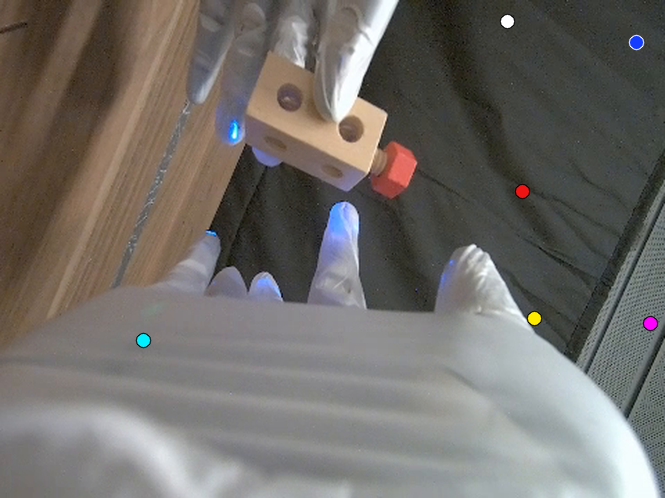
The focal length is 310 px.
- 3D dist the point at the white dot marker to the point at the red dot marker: 33 cm
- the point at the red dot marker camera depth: 70 cm
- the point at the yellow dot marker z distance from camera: 72 cm
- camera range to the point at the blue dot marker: 73 cm
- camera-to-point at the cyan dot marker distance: 6 cm
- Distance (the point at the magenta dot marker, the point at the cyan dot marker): 178 cm
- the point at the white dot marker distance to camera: 69 cm
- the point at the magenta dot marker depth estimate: 130 cm
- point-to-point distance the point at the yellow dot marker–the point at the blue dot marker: 58 cm
